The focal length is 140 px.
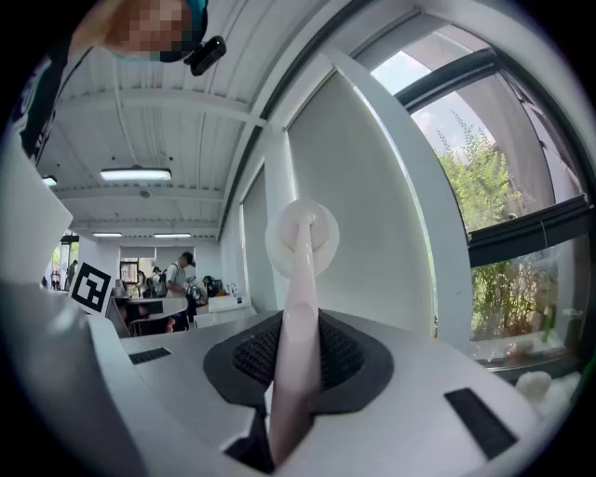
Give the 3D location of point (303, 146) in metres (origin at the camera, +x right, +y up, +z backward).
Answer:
(0.027, 0.851, -1.147)

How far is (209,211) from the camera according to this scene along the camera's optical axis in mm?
3928

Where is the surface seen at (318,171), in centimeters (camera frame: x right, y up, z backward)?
(14.1, 51.6, -99.7)

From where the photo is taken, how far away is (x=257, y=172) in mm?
2093

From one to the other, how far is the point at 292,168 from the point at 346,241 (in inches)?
35.71

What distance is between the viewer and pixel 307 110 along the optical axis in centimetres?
107.5

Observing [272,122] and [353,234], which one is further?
[272,122]

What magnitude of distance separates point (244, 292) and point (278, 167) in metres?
2.471

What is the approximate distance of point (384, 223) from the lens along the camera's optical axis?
632 mm

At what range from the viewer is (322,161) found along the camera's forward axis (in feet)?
3.171

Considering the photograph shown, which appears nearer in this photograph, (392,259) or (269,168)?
(392,259)

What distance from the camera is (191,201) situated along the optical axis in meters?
3.201

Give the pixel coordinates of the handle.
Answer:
(301, 306)

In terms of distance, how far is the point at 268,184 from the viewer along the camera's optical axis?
1317 mm

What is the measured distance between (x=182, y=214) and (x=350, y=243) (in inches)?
201.60

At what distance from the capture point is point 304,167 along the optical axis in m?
1.129

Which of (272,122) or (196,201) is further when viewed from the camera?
(196,201)

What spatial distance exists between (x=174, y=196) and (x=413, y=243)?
4.009 m
